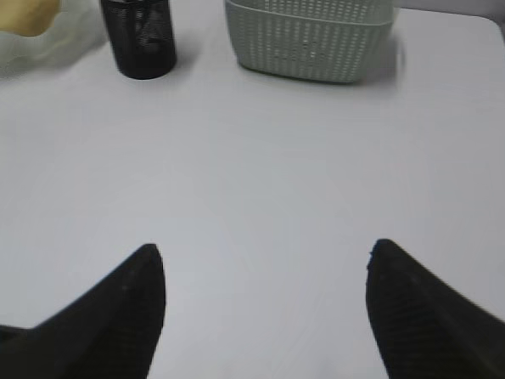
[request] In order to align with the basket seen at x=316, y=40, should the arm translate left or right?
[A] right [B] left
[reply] [A] right
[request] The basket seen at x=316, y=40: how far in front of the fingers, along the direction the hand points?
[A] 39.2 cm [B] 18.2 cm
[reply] [A] 39.2 cm
